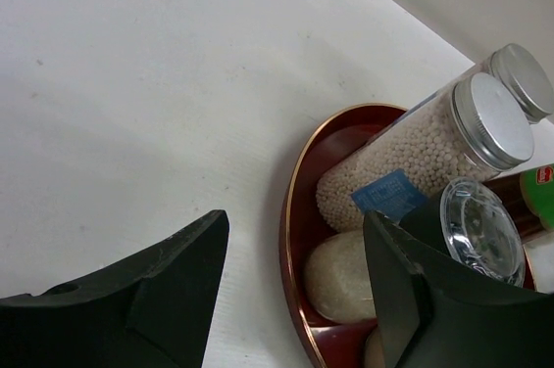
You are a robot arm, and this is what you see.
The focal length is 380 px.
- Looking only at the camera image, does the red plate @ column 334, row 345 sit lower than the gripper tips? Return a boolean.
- True.
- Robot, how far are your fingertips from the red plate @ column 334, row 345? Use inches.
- It's 6.2 inches.
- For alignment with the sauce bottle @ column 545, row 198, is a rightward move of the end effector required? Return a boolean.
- True
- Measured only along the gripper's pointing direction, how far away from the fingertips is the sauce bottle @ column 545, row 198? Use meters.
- Approx. 0.052 meters.
